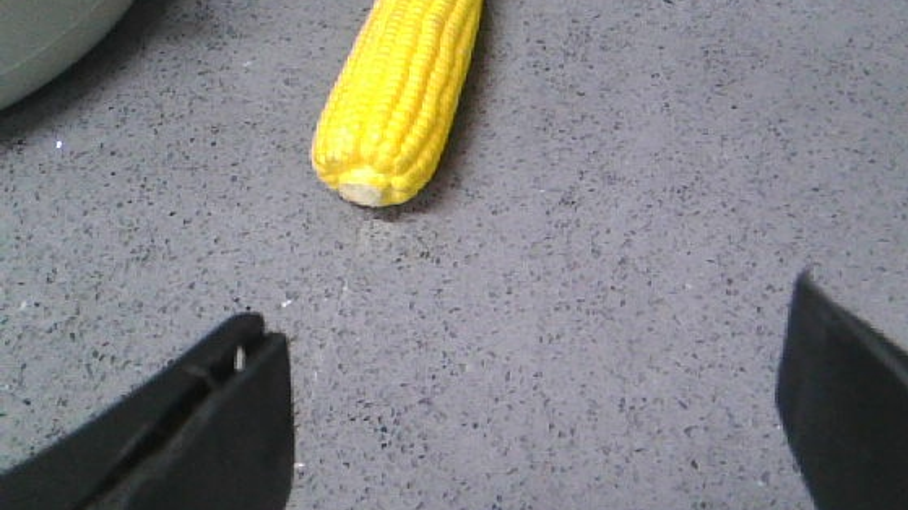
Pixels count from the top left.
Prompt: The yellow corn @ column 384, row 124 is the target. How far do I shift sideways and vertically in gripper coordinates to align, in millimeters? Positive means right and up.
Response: [-55, -30]

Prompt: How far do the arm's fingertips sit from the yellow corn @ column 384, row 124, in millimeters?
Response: 203

